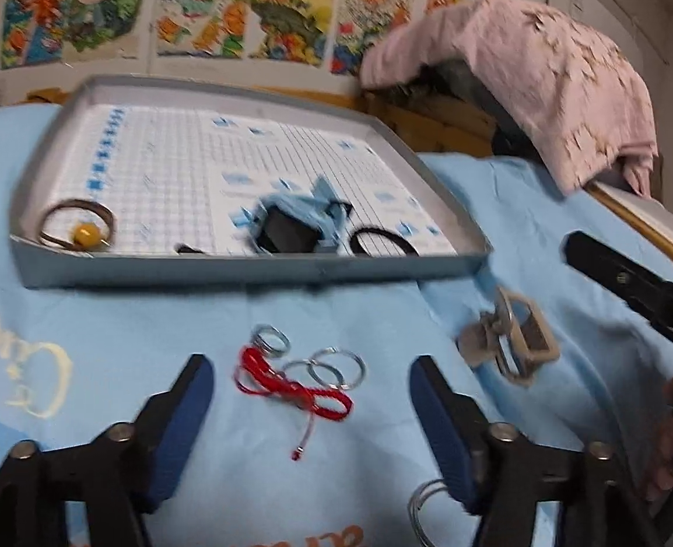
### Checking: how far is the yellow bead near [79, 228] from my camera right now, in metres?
0.153 m

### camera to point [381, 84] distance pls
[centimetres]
89.0 cm

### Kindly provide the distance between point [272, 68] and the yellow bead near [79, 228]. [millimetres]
995 mm

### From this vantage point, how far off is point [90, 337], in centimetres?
13.9 cm

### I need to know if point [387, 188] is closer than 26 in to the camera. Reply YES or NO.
YES

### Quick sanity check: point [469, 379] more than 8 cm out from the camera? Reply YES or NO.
YES

